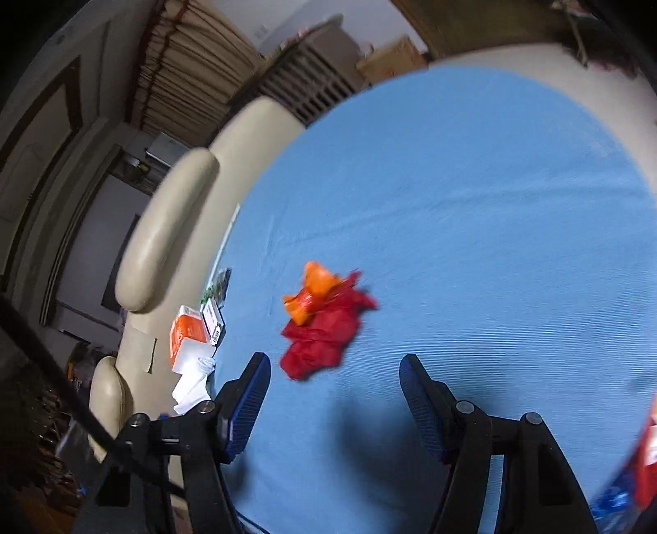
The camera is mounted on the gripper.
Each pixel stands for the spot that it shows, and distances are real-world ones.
<question>distance from point 177,399 to point 373,77?</question>
<answer>Roughly 230.7 cm</answer>
<question>distance from point 223,190 to point 250,225?</question>
<answer>Roughly 22.7 cm</answer>
<question>distance from point 135,384 to point 154,305?</question>
<answer>Roughly 24.1 cm</answer>
